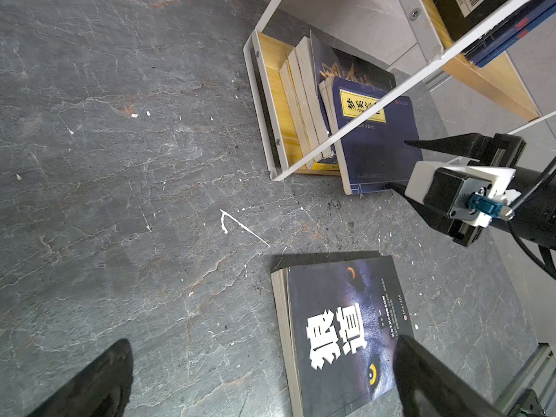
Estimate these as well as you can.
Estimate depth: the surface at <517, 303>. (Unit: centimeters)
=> 66.8 cm.
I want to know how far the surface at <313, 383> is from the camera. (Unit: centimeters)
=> 25.8 cm.
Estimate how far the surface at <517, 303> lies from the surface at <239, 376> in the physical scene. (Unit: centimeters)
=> 75.2 cm.
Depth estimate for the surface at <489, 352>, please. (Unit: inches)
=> 20.0 in.
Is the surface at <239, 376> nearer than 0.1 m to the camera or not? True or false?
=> False.
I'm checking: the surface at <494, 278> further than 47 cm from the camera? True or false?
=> True.
